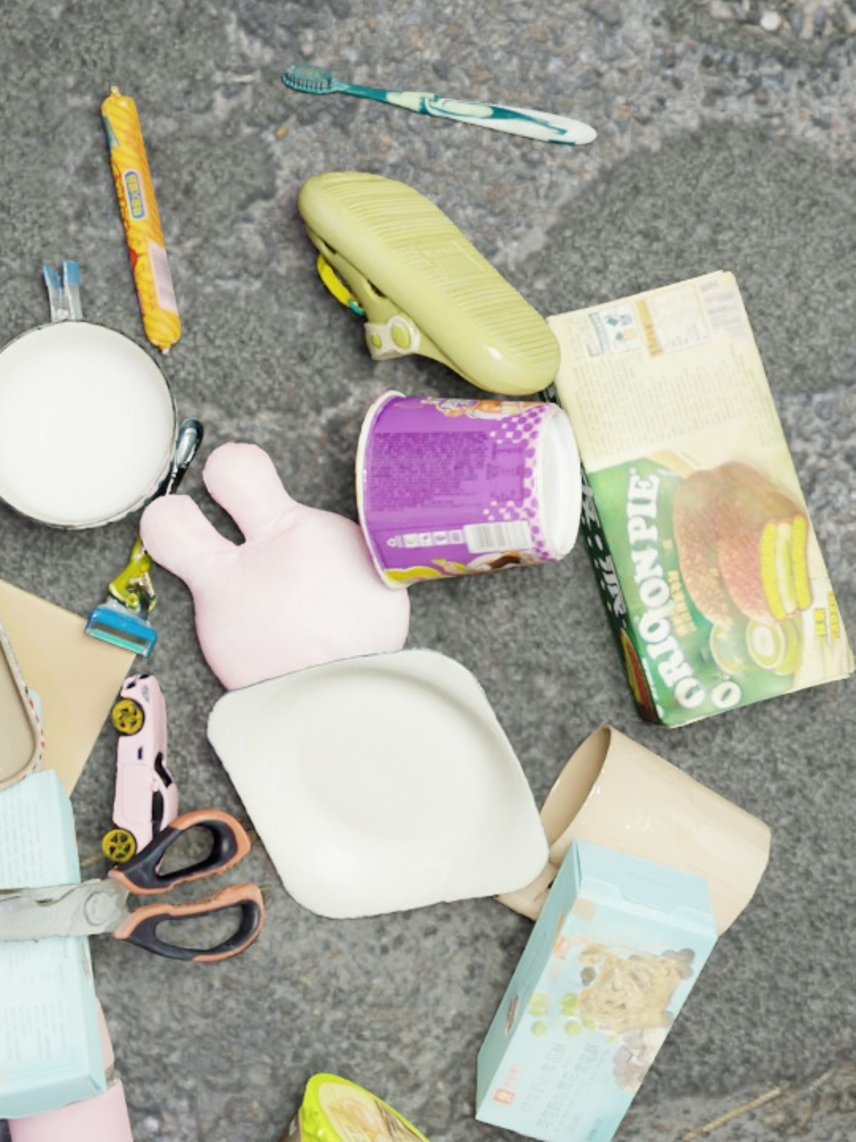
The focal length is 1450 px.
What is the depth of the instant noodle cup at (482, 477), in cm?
79.3
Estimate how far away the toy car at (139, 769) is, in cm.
82.5
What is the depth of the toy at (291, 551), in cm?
83.1
